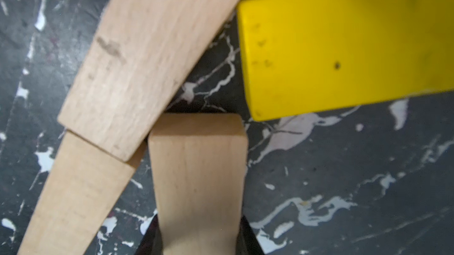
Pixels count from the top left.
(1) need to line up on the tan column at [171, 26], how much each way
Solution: 8 millimetres to the left; 80 millimetres up.
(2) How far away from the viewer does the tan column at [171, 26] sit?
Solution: ~53 millimetres.
